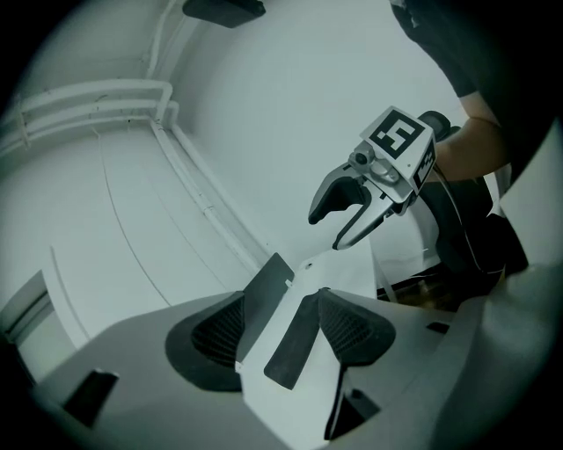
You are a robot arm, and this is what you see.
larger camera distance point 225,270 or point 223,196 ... point 223,196
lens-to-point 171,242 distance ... 73.1 centimetres
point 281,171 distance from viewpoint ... 93.2 centimetres
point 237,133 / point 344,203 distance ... 111.8 centimetres
